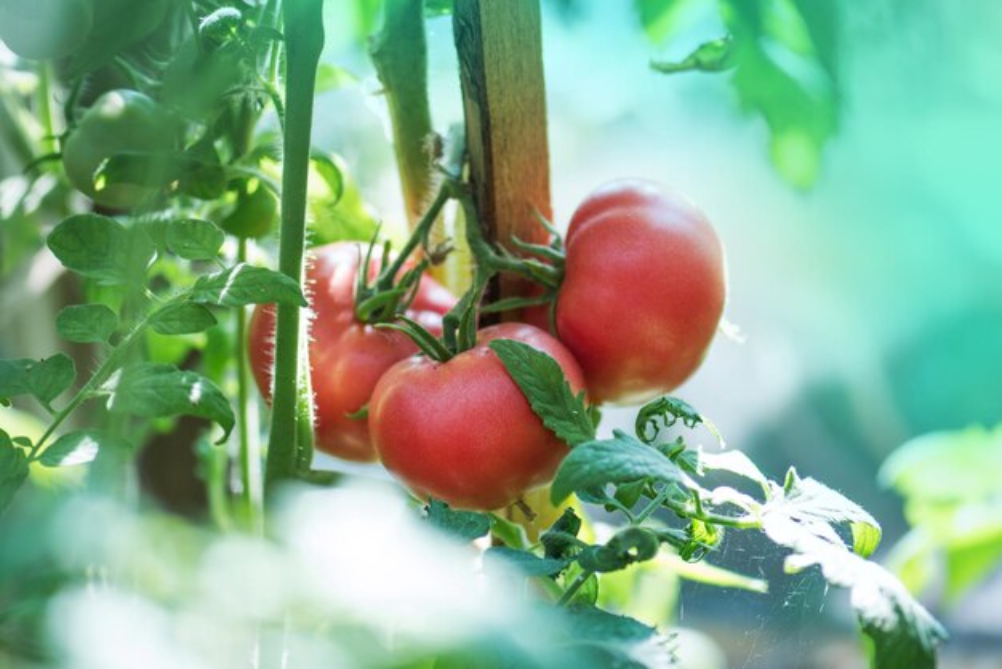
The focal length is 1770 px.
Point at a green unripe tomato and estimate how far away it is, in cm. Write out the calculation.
Location: (117, 138)
Edge pixels: (84, 192), (149, 98)
Span in the image = √((149 - 84)² + (192 - 98)²) = 114 px
Physical span ≈ 4.6 cm
Depth = focal length × physical span / span in the image = 1770 × 4.6 / 114 = 71.4 cm
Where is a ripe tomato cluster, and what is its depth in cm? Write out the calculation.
Location: (471, 389)
Edge pixels: (317, 428), (721, 268)
Span in the image = √((721 - 317)² + (428 - 268)²) = 435 px
Physical span ≈ 17.3 cm
Depth = focal length × physical span / span in the image = 1770 × 17.3 / 435 = 70.4 cm
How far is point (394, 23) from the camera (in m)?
0.767
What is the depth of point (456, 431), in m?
0.656
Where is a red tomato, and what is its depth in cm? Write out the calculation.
Location: (639, 290)
Edge pixels: (633, 402), (645, 181)
Span in the image = √((645 - 633)² + (402 - 181)²) = 221 px
Physical span ≈ 8.9 cm
Depth = focal length × physical span / span in the image = 1770 × 8.9 / 221 = 71.3 cm
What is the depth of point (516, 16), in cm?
70.6
